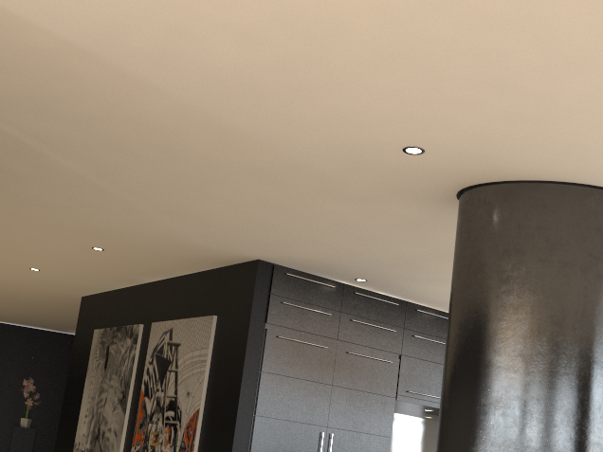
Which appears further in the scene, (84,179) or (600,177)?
(84,179)

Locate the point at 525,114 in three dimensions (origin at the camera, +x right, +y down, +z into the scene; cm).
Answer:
(91, -45, 348)

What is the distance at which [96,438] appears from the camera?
8.14 metres

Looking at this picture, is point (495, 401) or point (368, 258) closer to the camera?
point (495, 401)

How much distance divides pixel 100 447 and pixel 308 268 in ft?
9.92

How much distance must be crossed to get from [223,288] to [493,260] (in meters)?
3.19

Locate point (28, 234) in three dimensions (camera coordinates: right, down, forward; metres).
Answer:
(-2.22, 0.07, 6.75)

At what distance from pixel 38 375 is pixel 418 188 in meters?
10.3

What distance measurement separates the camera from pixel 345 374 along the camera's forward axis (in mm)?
6881

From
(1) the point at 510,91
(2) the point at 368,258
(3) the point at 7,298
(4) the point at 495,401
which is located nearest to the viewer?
(1) the point at 510,91

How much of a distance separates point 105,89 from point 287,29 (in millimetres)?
1081

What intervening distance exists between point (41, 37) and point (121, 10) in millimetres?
471

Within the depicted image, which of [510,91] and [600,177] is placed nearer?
[510,91]

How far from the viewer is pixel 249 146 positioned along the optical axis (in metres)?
4.21

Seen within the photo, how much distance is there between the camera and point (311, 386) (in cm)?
666

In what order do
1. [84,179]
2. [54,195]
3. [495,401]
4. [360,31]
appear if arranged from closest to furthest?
[360,31], [495,401], [84,179], [54,195]

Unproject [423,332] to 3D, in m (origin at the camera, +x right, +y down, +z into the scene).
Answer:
(1.09, 0.95, 7.47)

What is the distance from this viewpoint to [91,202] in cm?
557

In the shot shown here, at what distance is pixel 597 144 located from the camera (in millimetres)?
3682

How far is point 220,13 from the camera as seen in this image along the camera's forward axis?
2989 mm

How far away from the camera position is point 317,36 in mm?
3065

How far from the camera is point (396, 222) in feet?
16.9

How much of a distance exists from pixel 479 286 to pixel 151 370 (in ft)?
13.7
